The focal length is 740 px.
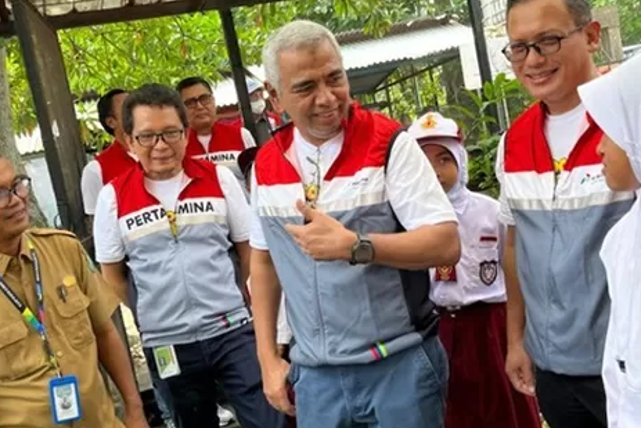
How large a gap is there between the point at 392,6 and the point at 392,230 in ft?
15.0

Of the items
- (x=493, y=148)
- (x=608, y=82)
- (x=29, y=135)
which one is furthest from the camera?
(x=29, y=135)

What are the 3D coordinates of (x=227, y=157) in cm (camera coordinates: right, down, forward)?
(-47, -29, 376)

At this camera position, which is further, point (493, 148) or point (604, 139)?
point (493, 148)

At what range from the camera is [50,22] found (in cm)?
373

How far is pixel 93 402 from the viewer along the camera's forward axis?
207 cm

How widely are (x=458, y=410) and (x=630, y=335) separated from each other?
1.18 meters

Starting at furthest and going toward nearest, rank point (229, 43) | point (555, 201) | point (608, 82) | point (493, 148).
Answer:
point (229, 43) > point (493, 148) > point (555, 201) > point (608, 82)

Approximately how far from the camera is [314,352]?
1.80 meters

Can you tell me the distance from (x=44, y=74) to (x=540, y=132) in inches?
90.8

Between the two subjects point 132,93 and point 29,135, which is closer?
point 132,93

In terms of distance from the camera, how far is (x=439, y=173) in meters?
2.38

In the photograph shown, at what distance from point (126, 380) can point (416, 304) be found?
1073 millimetres

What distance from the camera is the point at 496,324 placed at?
2.36 metres

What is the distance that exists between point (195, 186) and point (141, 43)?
422cm

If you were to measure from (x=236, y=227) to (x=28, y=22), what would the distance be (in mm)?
1371

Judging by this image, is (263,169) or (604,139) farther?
(263,169)

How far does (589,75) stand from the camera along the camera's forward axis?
1.83 meters

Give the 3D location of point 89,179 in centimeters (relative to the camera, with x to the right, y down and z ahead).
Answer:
(-112, -17, 354)

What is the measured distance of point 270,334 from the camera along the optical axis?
2.04 metres

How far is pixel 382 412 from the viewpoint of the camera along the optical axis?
1750 millimetres

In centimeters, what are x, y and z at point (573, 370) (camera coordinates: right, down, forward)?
(61, 38, 178)

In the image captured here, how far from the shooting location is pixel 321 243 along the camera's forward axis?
5.33 feet
